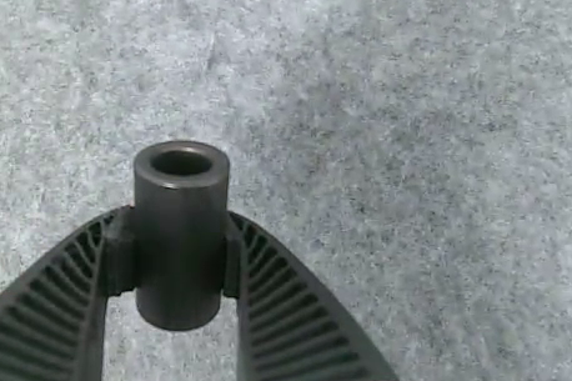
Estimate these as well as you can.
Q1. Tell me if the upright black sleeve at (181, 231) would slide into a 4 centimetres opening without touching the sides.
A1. Yes.

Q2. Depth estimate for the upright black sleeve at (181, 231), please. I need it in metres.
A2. Approximately 0.113 metres.

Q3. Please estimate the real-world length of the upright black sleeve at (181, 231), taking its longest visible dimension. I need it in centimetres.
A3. 4.2 centimetres end to end.

